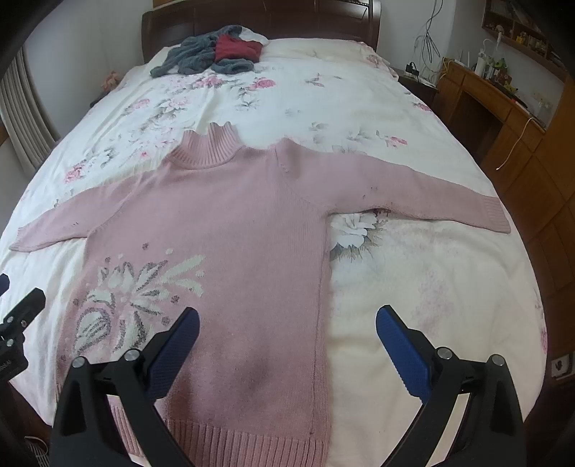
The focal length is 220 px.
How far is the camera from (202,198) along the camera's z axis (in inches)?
13.63

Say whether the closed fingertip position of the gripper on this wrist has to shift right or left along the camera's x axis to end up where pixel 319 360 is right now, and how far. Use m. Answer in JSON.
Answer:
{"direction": "right", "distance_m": 0.032}

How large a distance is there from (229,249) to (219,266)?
0.093 ft

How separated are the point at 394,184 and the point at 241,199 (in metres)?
0.26

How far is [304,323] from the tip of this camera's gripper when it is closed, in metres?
0.12

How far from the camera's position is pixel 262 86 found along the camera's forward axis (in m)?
0.61

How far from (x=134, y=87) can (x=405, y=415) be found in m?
1.46

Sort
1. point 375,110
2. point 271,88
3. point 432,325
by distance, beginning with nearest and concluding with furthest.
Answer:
point 432,325 → point 375,110 → point 271,88

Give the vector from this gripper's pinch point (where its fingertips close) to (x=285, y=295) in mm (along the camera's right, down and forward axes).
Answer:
(-5, 24, 122)

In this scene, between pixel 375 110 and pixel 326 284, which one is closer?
pixel 326 284

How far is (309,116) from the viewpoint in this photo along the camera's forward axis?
0.47 metres

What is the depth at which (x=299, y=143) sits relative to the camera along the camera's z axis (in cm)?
42.2

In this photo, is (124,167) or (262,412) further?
(124,167)

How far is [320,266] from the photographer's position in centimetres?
26.7

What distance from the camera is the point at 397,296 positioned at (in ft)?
0.82

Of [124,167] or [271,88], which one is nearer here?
[124,167]

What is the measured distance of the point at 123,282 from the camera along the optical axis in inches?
10.17

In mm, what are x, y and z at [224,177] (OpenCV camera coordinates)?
(-117, -119, 374)

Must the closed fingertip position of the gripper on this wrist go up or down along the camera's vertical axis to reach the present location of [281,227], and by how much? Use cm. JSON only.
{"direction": "up", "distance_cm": 5.9}

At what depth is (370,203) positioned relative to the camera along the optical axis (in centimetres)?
31.2

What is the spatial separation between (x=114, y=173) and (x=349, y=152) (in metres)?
0.55

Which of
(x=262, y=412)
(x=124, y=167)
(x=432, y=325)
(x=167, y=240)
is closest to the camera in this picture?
(x=262, y=412)

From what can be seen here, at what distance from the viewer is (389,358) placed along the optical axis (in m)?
0.21

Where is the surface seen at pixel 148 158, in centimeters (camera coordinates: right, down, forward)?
(-33.7, -20.4, 42.2)

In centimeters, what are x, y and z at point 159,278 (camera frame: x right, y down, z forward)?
(-18.1, 5.0, 26.6)

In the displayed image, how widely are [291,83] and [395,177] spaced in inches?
21.31

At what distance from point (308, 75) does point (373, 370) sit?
92.4cm
